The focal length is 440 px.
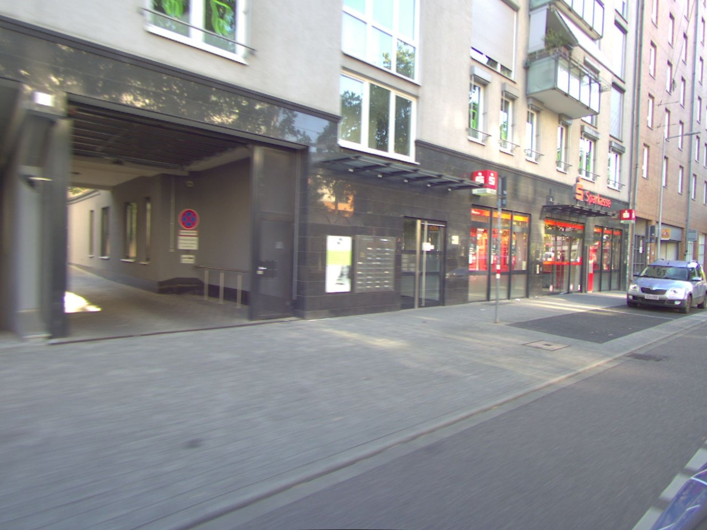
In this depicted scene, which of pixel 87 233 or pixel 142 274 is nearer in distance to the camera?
pixel 142 274

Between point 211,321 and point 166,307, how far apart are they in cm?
244

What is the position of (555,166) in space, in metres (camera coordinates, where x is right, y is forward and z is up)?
(7.65, 16.58, 3.58)

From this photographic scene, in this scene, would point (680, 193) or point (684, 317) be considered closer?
point (684, 317)

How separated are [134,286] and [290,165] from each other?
844 centimetres

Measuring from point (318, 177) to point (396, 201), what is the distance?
7.91ft

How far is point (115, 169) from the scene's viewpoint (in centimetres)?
1317

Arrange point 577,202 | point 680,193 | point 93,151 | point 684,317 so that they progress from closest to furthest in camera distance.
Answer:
point 93,151 → point 684,317 → point 577,202 → point 680,193

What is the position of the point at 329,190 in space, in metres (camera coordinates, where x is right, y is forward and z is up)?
(-0.52, 9.56, 1.57)

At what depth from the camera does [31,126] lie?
258 inches

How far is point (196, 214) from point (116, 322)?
6058mm

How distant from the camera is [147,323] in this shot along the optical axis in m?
8.02

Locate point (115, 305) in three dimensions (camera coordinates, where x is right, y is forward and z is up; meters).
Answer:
(-5.57, 10.26, -0.91)

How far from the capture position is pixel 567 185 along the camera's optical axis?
17327 millimetres

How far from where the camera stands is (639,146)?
74.4 feet

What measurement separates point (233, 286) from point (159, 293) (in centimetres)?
279

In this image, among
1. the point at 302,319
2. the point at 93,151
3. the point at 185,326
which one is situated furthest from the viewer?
the point at 93,151

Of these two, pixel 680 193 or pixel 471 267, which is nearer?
pixel 471 267

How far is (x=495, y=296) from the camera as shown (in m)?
14.6

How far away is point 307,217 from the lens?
30.4 feet

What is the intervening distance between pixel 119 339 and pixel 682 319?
12.9 meters

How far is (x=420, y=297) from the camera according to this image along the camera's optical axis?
11.9m

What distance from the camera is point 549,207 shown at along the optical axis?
16.5 meters
